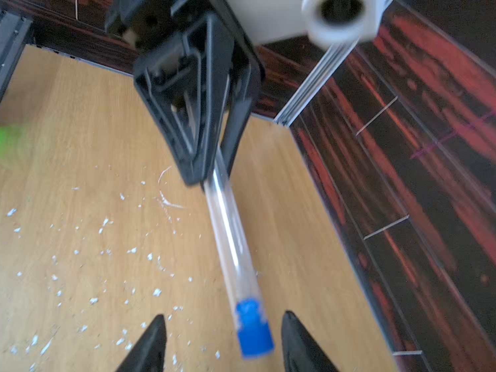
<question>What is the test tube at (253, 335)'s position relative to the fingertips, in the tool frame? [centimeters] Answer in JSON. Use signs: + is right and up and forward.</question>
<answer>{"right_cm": 1.5, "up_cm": -0.8, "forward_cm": 0.1}</answer>
